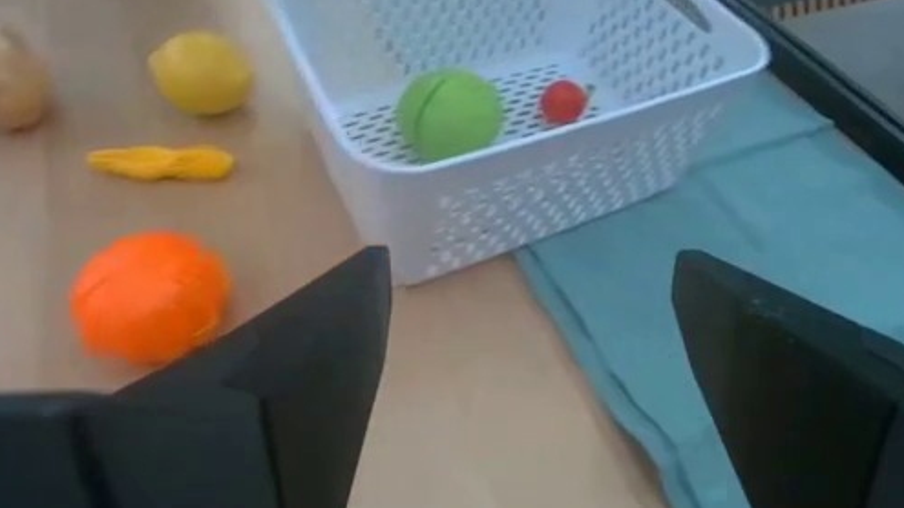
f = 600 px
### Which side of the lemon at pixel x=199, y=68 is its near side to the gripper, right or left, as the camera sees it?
right

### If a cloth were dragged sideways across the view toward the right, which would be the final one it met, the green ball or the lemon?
the green ball

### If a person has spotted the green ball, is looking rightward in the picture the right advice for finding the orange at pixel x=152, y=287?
no

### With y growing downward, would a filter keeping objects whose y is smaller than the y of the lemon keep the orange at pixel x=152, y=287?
no

